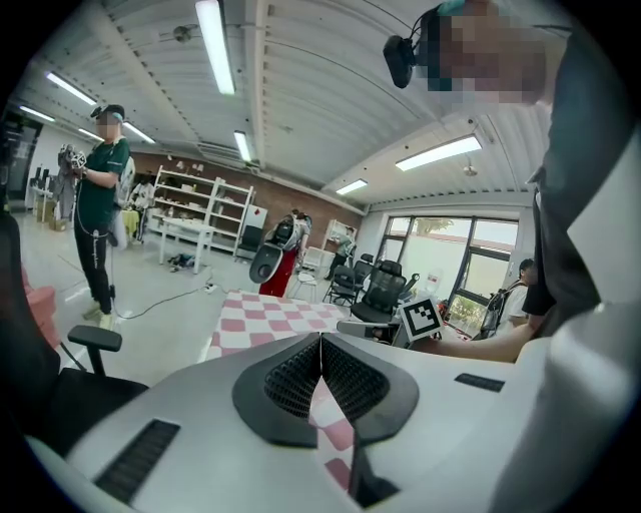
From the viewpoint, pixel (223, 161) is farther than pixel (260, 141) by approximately 1.05 m.
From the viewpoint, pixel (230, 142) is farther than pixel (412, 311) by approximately 2.67 m.
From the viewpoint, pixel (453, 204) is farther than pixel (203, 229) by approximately 0.33 m.
